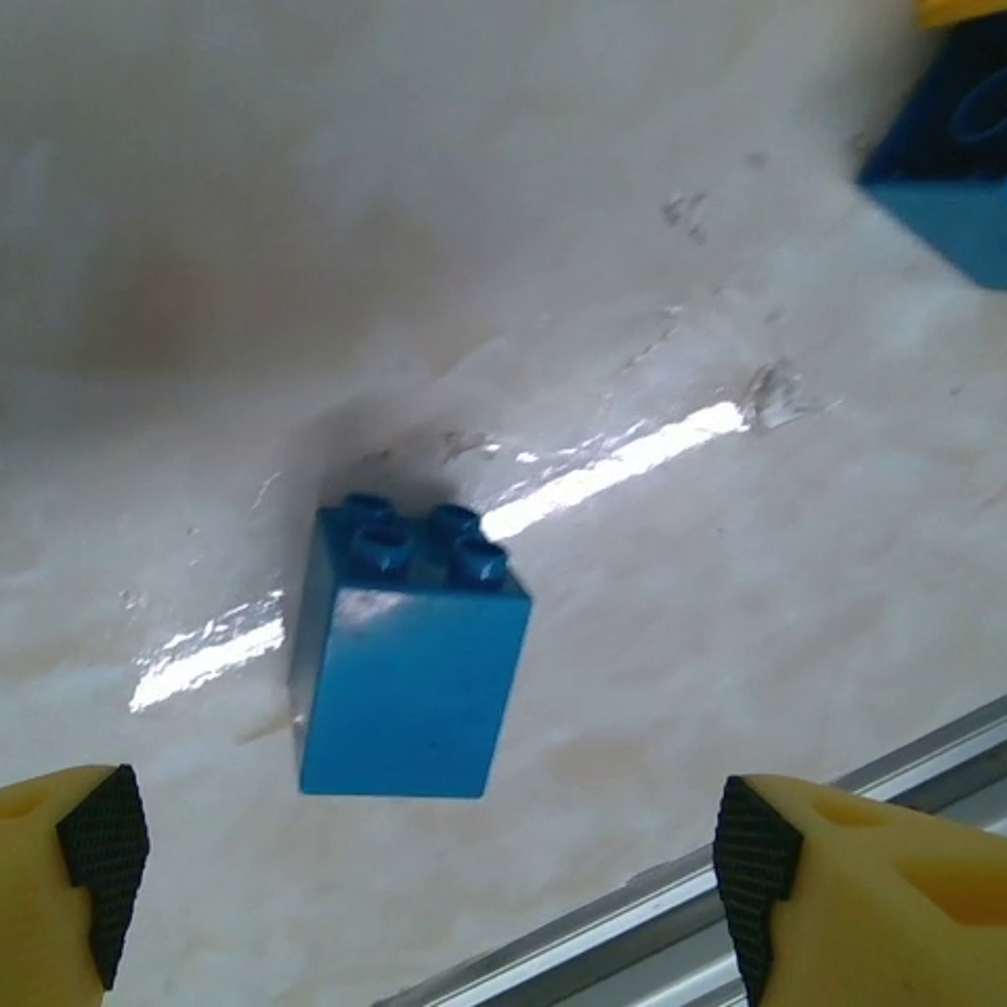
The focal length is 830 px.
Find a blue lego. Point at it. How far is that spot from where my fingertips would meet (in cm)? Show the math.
Where the fingertips would meet: pixel (431, 811), depth ≈ 9.4 cm
Blue lego: pixel (412, 607), depth ≈ 12.4 cm
Ahead = object depth − fingertip depth = 12.4 − 9.4 = 3.0 cm
Right of the fingertips ≈ -0.3 cm
Down from the fingertips ≈ -2.0 cm
Total distance = √(ahead² + right² + down²) = √(3.0² + (-0.3)² + (-2.0)²) = 3.6 cm
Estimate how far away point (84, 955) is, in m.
0.080
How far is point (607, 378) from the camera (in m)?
0.151
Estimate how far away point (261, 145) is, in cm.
12.6
